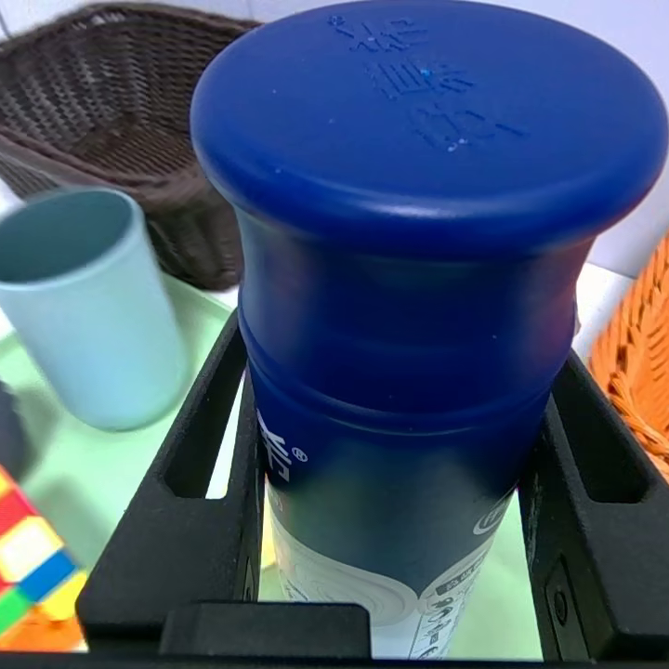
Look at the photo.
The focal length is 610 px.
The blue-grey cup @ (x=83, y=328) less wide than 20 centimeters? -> yes
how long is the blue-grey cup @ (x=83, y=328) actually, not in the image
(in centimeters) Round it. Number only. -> 12
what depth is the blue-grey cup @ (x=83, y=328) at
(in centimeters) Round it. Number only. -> 25
